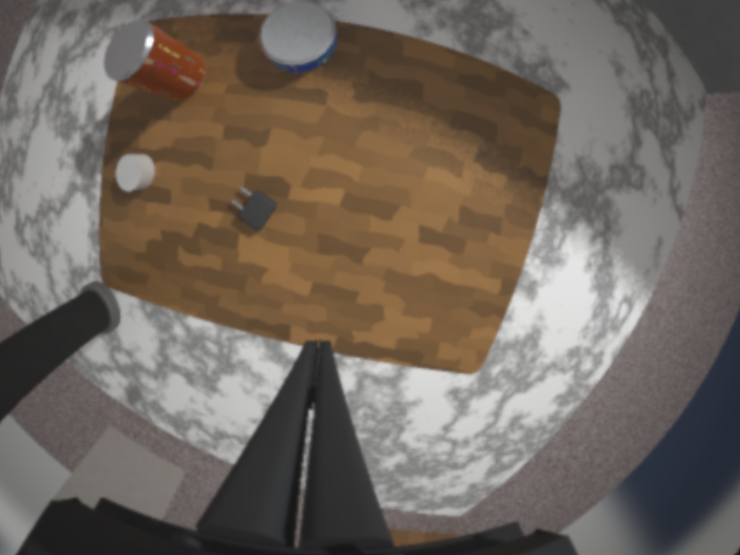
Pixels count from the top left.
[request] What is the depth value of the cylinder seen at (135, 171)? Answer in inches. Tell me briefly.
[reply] The depth at the cylinder seen at (135, 171) is 10.9 in.
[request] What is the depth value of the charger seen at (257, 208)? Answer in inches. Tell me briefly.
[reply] The depth at the charger seen at (257, 208) is 12.4 in.
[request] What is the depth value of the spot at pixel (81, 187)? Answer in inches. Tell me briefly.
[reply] The depth at the spot at pixel (81, 187) is 11.7 in.
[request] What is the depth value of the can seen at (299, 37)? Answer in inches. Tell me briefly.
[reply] The depth at the can seen at (299, 37) is 9.4 in.
